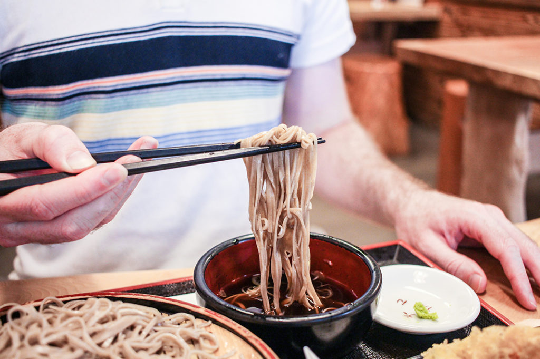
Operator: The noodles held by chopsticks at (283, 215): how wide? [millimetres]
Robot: 43 millimetres
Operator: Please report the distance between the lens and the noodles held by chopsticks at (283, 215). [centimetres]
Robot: 52.5 centimetres
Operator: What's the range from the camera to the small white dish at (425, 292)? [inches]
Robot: 21.4 inches
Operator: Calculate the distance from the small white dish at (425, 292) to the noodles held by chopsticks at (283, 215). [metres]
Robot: 0.130 metres
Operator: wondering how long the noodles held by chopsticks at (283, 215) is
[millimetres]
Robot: 140 millimetres
